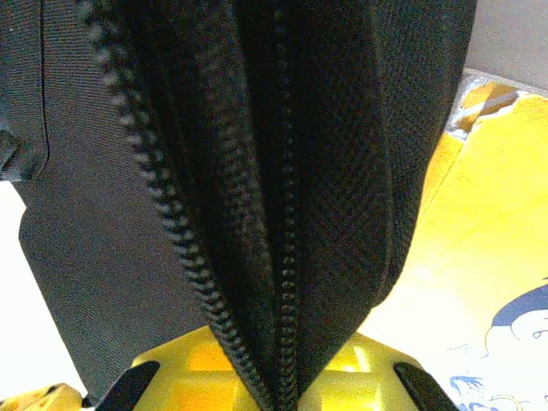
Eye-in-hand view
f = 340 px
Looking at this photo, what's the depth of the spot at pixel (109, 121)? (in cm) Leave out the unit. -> 16.7
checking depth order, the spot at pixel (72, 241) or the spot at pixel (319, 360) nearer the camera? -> spot at pixel (319, 360)
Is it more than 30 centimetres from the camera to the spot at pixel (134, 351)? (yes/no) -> No
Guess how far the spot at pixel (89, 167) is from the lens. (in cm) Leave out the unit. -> 18.1
